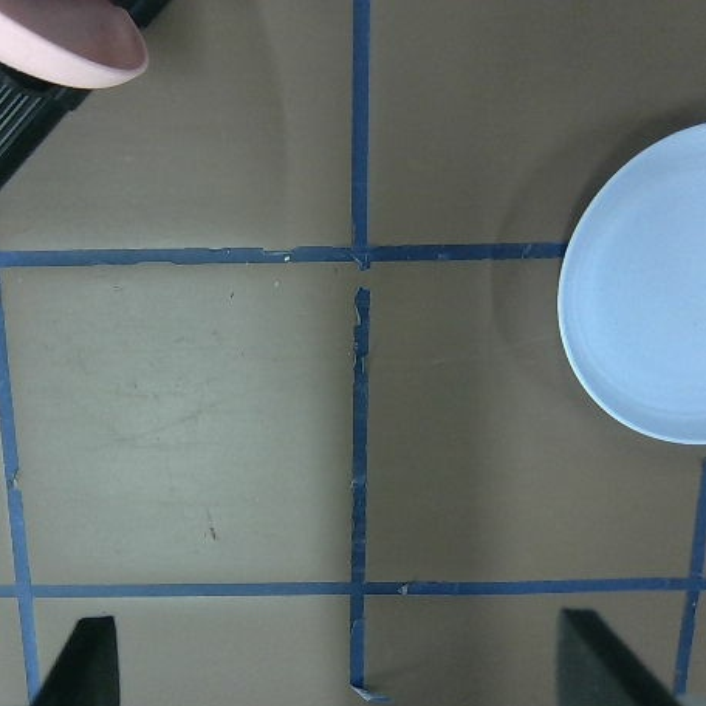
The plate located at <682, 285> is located 40.7 centimetres from the end effector's fingertips.
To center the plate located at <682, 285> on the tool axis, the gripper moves 24.7 centimetres to the right and 7.9 centimetres up.
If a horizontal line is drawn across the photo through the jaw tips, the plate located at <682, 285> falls above it.
